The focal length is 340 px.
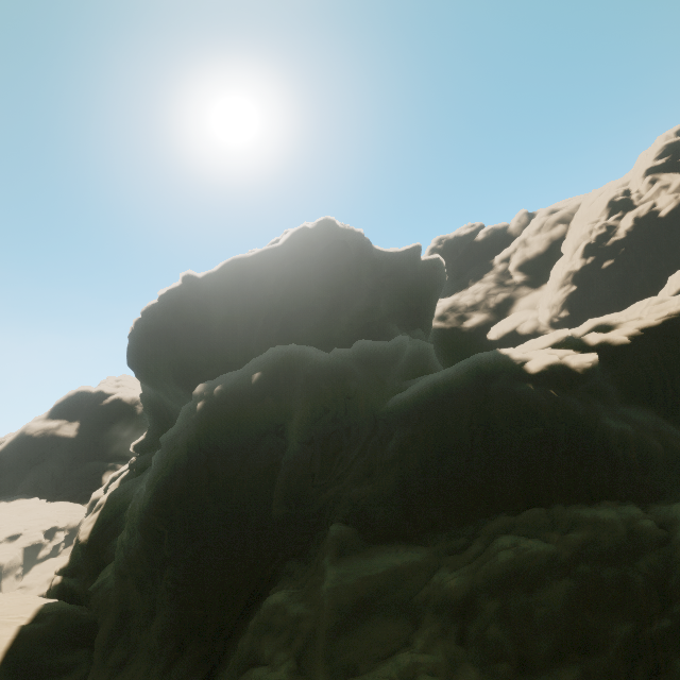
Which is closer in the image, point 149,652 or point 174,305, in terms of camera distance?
point 149,652

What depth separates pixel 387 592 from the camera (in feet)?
51.0

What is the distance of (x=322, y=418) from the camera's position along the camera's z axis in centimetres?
2252

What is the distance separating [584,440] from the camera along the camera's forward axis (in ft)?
61.3

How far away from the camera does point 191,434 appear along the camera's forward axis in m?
22.4

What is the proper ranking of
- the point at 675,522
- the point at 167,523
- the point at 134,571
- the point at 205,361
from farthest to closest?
the point at 205,361, the point at 134,571, the point at 167,523, the point at 675,522

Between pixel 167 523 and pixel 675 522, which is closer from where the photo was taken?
pixel 675 522

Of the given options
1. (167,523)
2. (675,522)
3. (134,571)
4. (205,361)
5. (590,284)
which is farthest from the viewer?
(590,284)

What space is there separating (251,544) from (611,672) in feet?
62.0

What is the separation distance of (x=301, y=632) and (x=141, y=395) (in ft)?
166

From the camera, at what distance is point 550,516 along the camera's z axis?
17.1m

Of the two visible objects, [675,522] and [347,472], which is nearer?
[675,522]

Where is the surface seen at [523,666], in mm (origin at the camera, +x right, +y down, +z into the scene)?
(6144, 10953, 11398)

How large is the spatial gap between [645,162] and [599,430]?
73047mm

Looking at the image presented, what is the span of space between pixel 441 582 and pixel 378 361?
17.2 m

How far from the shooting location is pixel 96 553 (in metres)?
35.1

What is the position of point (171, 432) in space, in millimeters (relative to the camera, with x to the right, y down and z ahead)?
(-11942, 6592, 24109)

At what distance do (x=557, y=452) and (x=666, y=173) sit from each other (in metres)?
67.3

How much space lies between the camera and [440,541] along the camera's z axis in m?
18.3

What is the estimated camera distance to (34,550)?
60.4m

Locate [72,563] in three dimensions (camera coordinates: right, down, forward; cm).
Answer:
(-3127, 2617, 3978)

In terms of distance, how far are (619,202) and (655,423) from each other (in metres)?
63.5

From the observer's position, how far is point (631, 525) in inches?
563
